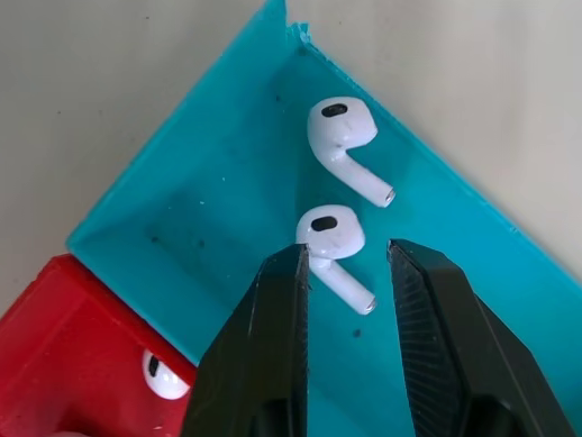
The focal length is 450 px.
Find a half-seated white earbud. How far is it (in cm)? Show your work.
Position in the image: (332, 231)
Opposite edges: (316, 208), (367, 313)
Size in pixels = √((367 − 316)² + (313 − 208)²) = 117 px
Physical size ≈ 3.2 cm
Distance from the camera = focal length × physical size / size in pixels = 450 × 3.2 / 117 = 12.3 cm
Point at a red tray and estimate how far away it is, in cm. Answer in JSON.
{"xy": [56, 366], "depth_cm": 12.9}
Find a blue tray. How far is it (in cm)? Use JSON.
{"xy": [214, 196], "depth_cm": 12.9}
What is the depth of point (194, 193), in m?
0.129
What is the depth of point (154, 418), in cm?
13.2
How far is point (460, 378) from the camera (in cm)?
6.0
